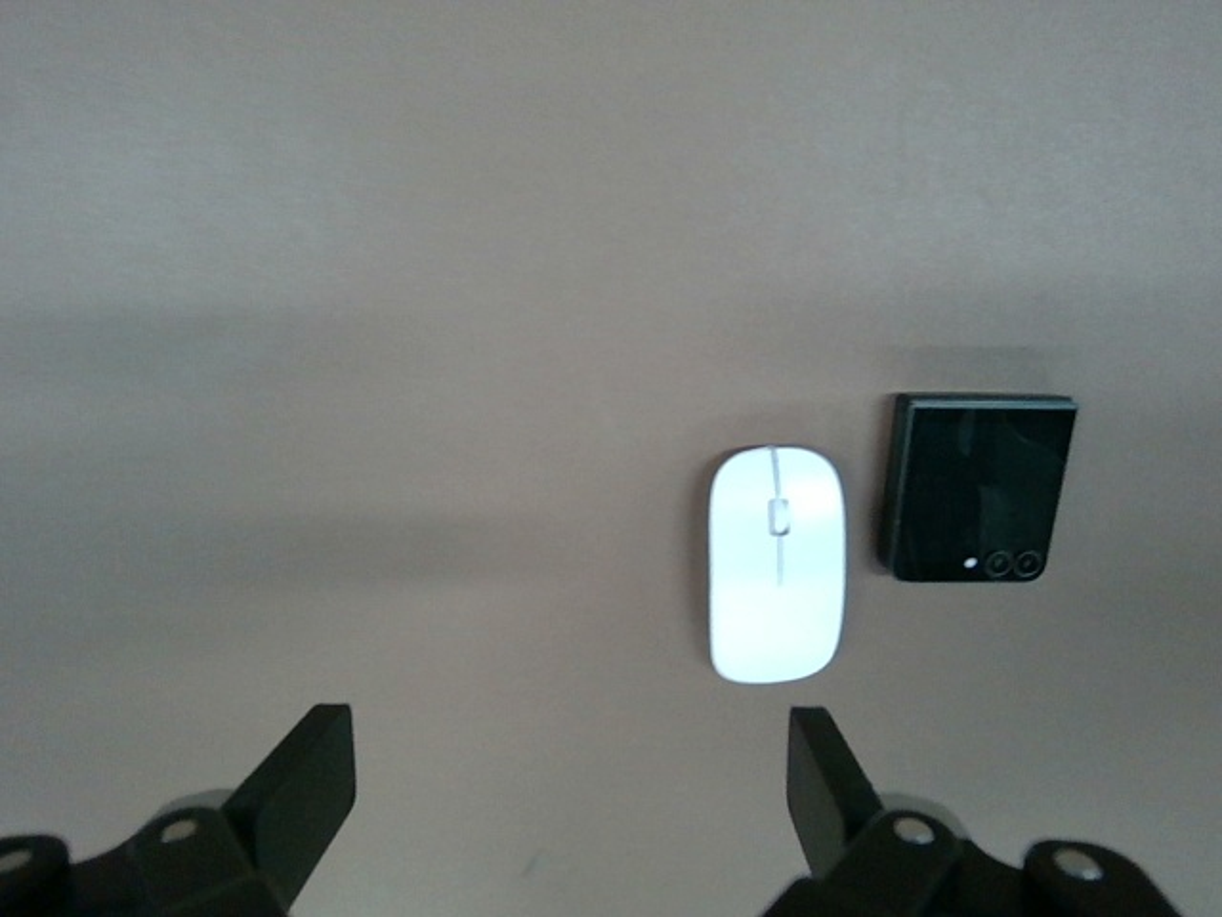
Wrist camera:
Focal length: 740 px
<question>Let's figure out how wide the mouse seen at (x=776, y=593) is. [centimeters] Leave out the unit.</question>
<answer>5.8</answer>
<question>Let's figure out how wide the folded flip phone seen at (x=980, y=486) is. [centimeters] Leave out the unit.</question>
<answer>7.6</answer>
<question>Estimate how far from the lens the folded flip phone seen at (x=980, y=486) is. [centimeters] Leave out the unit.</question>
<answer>31.7</answer>
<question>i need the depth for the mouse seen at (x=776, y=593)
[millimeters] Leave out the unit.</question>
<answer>315</answer>
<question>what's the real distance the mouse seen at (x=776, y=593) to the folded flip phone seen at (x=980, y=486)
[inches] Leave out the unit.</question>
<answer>3.9</answer>
